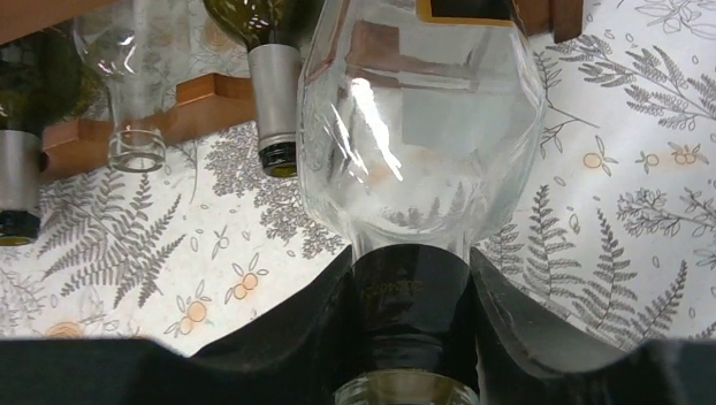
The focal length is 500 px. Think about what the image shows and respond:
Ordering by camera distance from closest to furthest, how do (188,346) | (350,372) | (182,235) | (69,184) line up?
(350,372) → (188,346) → (182,235) → (69,184)

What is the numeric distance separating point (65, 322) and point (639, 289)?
332mm

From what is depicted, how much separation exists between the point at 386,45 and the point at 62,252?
30.8 centimetres

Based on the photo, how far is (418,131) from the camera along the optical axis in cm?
12.2

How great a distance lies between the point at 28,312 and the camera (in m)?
0.35

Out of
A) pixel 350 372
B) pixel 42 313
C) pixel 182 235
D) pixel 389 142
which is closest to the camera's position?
pixel 350 372

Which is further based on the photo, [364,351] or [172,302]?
[172,302]

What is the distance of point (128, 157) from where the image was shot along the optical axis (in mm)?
302

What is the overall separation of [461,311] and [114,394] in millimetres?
82

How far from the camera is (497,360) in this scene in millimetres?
87

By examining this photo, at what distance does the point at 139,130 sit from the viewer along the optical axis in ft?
1.01

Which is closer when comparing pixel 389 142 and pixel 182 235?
pixel 389 142

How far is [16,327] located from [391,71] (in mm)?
334

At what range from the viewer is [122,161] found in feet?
1.00

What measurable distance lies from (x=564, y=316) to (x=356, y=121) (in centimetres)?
15.4

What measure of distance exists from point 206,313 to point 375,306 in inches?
8.29

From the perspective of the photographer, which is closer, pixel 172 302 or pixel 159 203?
pixel 172 302

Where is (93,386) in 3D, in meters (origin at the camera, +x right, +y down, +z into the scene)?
(-0.018, 0.012, 0.036)

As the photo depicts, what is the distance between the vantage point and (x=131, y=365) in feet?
0.13

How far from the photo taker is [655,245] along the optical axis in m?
0.21

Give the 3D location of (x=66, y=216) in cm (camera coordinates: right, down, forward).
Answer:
(-19.7, 1.0, 36.1)

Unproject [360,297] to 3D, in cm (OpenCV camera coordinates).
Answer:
(0.1, 2.1, 11.3)

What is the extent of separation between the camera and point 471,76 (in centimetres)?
12.6
